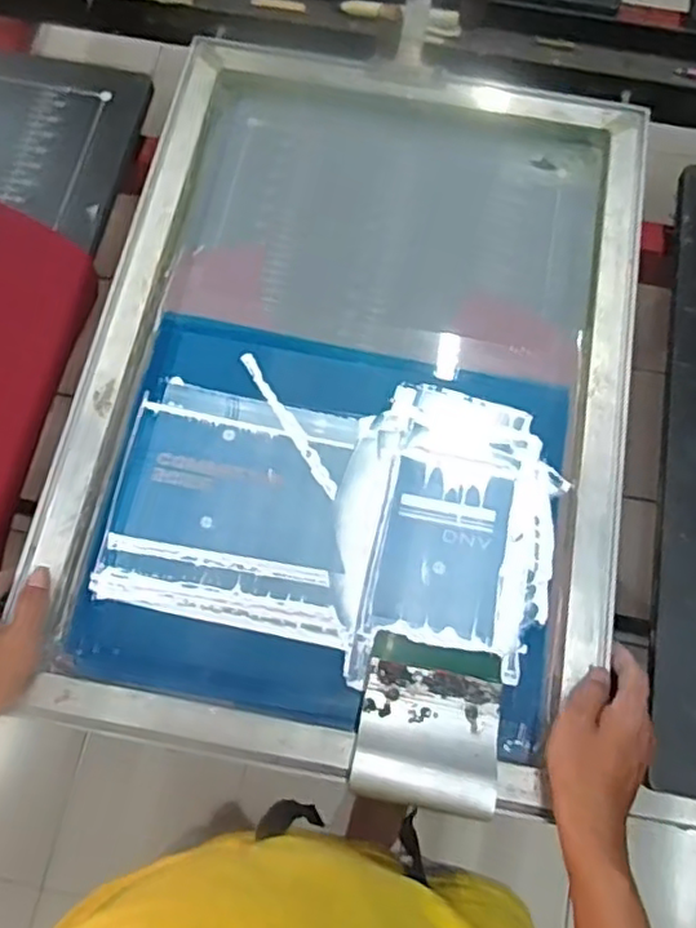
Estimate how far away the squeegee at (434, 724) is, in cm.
54.0
